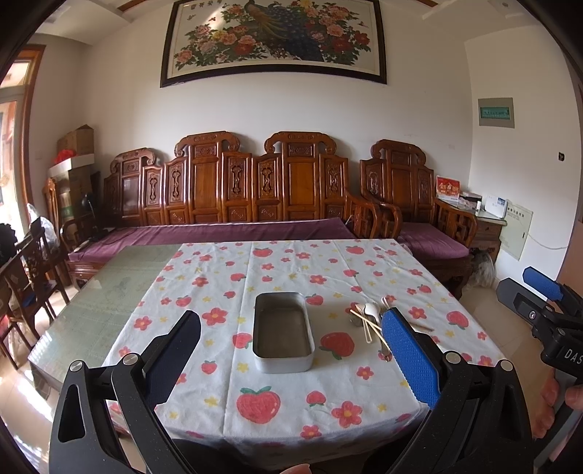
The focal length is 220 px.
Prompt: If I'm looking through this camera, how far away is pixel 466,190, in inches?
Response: That's 66.0 in.

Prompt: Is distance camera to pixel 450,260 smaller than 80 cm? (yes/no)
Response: no

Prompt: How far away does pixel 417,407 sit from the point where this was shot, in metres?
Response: It's about 0.295 m away.

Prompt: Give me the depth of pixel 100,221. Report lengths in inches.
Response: Around 56.0 in.

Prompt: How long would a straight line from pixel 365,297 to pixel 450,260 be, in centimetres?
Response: About 93.1 cm.

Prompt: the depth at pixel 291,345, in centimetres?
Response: I'd estimate 47.0 cm.

